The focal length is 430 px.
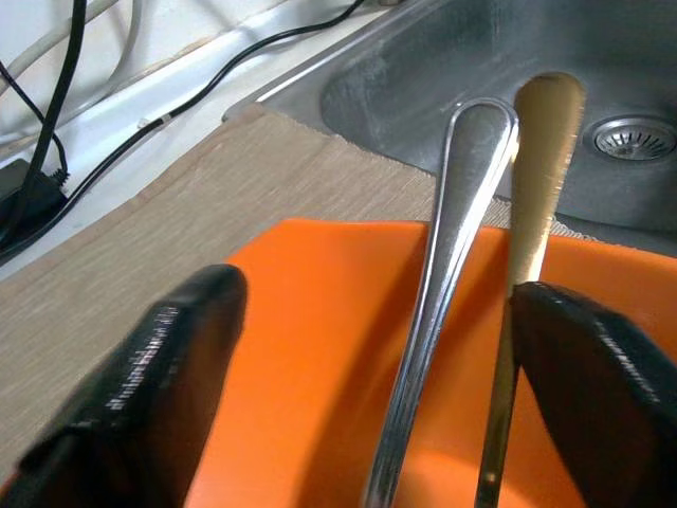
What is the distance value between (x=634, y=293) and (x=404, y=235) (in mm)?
59

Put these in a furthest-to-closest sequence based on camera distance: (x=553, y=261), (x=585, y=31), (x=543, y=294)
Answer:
(x=585, y=31) → (x=553, y=261) → (x=543, y=294)

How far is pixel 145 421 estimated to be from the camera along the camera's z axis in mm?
58

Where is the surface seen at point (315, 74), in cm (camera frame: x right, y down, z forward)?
(-2.4, -16.1, 38.5)

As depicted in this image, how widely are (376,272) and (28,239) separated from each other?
0.947 feet

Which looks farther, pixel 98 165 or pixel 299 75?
pixel 299 75

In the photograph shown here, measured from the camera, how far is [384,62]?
1.396 feet

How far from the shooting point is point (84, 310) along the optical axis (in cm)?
23.6

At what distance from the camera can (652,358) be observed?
2.49 inches

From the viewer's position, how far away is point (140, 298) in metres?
0.234

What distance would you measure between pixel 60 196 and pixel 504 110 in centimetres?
32.6

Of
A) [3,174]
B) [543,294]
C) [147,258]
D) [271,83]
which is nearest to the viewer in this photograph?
[543,294]

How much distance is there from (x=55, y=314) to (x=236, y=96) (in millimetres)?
241

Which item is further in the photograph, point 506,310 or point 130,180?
point 130,180

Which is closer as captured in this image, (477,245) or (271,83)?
(477,245)

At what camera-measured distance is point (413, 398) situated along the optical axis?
0.101 m

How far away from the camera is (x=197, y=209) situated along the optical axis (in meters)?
0.276

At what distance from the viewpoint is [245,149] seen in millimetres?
303

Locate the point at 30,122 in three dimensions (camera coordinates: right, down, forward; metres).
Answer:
(-0.236, -0.100, 0.324)

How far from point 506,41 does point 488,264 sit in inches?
20.37

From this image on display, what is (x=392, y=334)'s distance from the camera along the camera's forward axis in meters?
0.128

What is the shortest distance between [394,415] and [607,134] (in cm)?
54.8

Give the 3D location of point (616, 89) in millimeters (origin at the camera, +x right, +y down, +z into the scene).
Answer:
(350, -211, 546)
